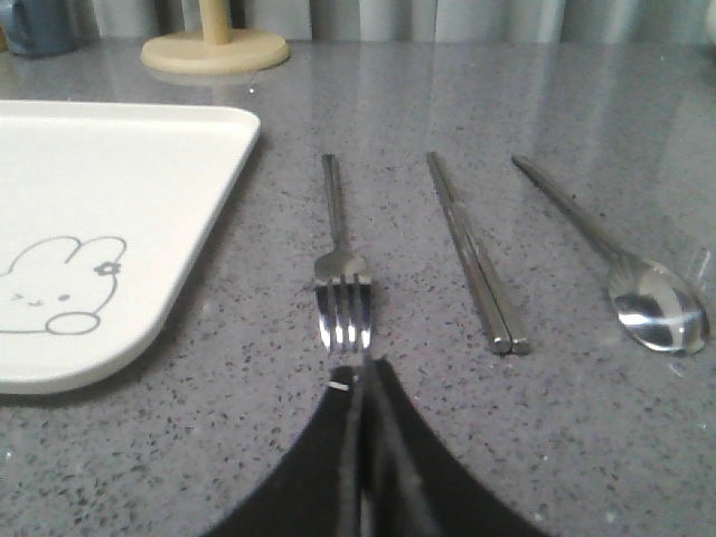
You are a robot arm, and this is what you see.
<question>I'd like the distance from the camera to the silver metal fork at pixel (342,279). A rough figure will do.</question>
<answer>9in.</answer>
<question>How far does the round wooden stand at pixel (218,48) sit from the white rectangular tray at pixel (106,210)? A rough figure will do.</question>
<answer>12in.</answer>
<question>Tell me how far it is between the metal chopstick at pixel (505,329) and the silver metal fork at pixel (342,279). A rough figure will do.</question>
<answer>3in.</answer>
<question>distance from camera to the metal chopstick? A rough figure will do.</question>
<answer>8in.</answer>
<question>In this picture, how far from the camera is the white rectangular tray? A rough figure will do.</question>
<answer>12in.</answer>
